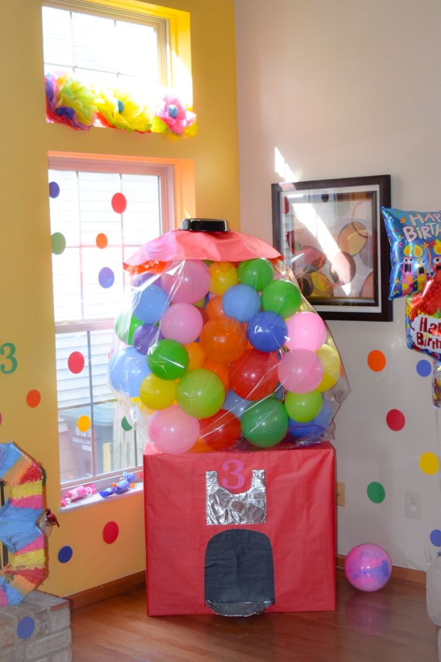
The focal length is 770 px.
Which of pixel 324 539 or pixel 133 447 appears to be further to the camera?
pixel 133 447

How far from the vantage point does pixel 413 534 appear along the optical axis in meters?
3.28

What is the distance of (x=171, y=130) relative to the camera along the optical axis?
10.9 ft

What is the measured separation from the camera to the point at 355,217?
330 centimetres

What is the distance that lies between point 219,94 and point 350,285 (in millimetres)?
1081

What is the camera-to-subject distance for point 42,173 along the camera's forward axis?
9.63 feet

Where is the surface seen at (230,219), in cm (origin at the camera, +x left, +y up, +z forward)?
(-5, 53, 364)

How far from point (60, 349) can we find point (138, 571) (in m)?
1.04

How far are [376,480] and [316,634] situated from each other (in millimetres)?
785

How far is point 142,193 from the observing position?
3.43m

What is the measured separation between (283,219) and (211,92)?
667mm

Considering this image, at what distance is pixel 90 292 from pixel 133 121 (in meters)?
0.73

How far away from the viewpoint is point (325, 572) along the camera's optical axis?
117 inches

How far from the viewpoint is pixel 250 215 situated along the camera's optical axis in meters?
3.65

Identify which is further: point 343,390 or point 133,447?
point 133,447

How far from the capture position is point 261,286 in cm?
283

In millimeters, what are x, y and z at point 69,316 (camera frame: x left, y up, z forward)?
(631, 61, 3215)

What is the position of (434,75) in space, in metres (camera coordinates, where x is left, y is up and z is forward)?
(-0.85, 1.01, 3.04)

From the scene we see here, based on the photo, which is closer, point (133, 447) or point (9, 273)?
point (9, 273)

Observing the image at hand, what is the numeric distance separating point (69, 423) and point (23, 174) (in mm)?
1039

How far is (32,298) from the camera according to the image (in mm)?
2928
